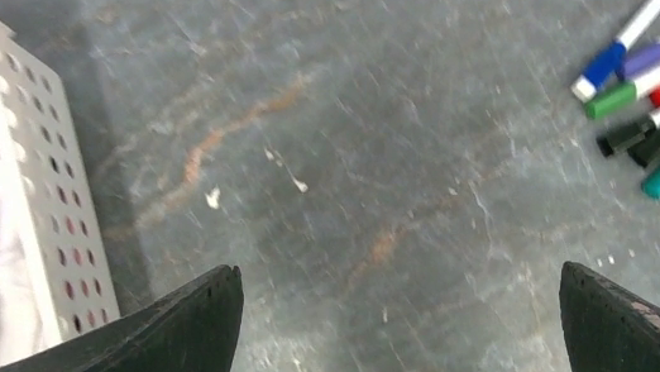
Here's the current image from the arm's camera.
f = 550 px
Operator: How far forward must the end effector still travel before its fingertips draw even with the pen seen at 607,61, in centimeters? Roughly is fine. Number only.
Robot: 19
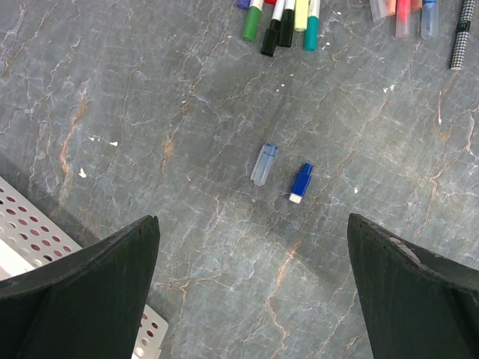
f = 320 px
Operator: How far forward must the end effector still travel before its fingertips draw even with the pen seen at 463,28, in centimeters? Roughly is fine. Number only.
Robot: 23
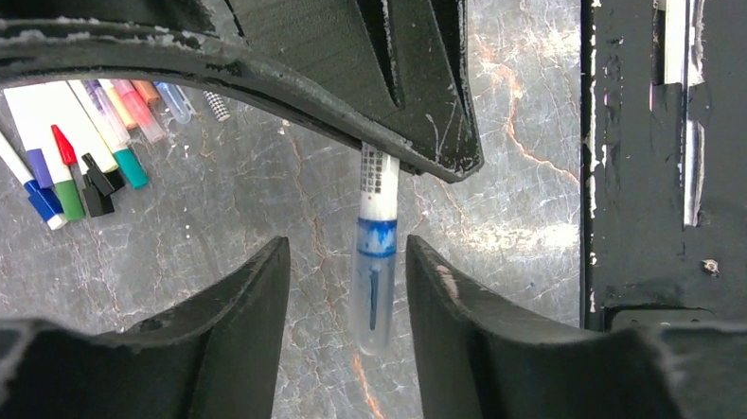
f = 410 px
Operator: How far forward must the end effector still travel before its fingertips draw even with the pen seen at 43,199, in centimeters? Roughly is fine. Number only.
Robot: 11
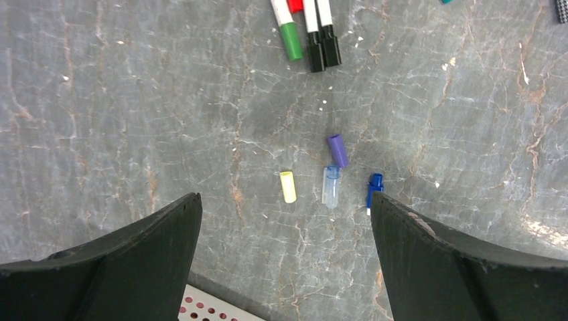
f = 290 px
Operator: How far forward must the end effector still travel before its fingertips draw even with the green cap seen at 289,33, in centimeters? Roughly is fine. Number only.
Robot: 16
